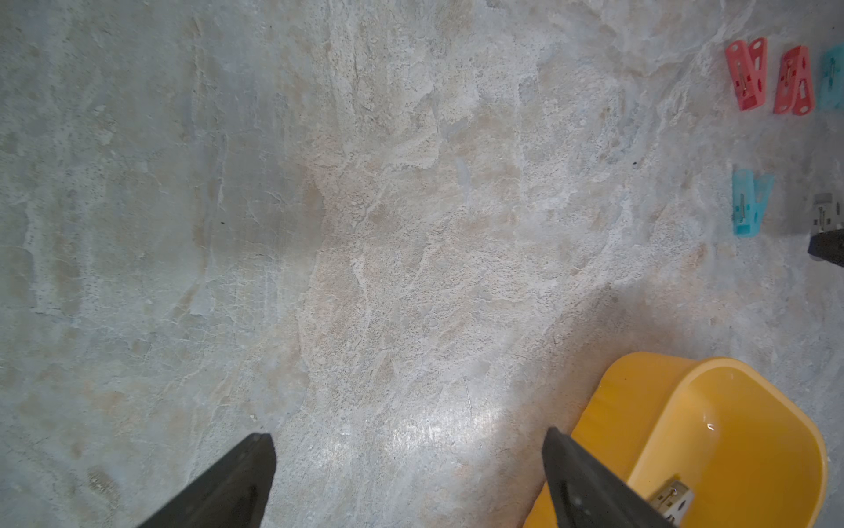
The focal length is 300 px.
Estimate how far the red clothespin near (x=745, y=57) sits to the left or right of the gripper tips. Use inches.

right: 11.4 inches

Does the hand have to go higher or lower in its camera image to point at the red clothespin near (x=745, y=57)?

up

Compute the distance along the gripper's forward axis from the finger tips to the red clothespin near (x=745, y=57). Use inches.

roughly 9.7 inches

